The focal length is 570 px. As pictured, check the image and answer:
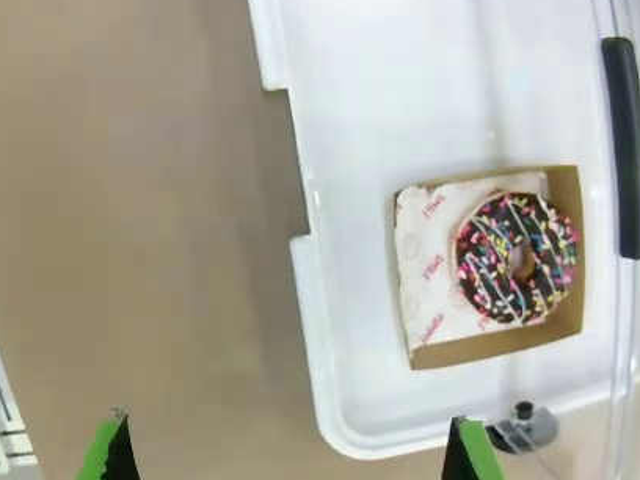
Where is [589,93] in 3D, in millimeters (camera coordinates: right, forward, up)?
(208, 398, 114)

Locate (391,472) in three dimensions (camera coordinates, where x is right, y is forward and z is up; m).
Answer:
(0.063, 0.446, -0.192)

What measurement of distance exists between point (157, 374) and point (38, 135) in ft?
0.647

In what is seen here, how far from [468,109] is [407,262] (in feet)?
0.385

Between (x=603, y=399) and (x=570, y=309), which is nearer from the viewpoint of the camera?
(x=570, y=309)

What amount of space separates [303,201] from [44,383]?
24.5 cm

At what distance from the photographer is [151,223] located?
0.387 meters

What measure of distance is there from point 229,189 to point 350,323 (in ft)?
0.423

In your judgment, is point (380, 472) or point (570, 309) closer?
point (570, 309)

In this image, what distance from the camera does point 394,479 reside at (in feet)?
1.470

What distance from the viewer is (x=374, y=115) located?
38.4 cm

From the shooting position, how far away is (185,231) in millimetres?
391

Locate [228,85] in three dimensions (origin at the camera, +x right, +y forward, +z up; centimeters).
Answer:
(-6.1, 37.6, 10.6)

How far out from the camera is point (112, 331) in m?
0.398

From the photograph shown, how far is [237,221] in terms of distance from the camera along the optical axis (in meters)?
0.394

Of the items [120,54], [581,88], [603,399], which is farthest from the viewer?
[603,399]

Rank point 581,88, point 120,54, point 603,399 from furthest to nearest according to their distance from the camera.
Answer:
point 603,399 → point 581,88 → point 120,54

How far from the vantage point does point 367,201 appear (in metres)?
0.395

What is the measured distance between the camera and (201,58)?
1.214ft

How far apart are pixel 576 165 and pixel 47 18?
0.402m

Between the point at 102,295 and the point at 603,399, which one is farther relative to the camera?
the point at 603,399

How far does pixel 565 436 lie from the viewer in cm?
44.2

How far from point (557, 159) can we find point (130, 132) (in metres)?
0.311
